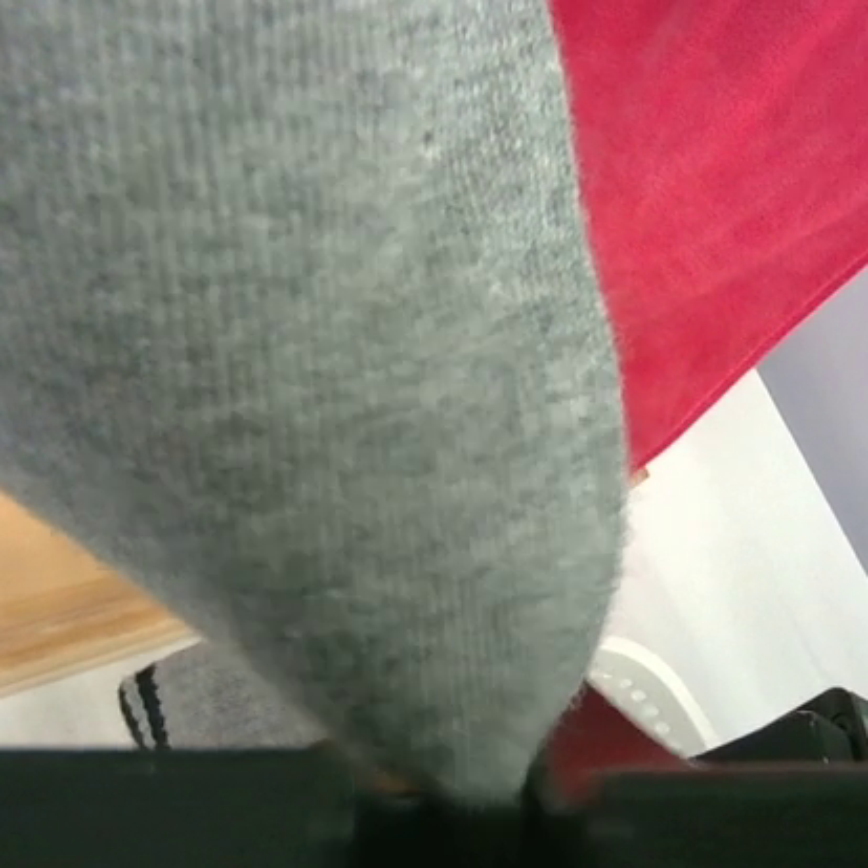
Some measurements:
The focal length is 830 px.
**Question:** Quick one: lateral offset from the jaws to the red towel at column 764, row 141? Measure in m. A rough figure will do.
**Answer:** Right by 0.12 m

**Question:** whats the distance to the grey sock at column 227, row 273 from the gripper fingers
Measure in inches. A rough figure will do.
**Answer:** Approx. 4 in

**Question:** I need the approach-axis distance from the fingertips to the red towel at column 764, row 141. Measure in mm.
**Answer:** Approx. 288 mm

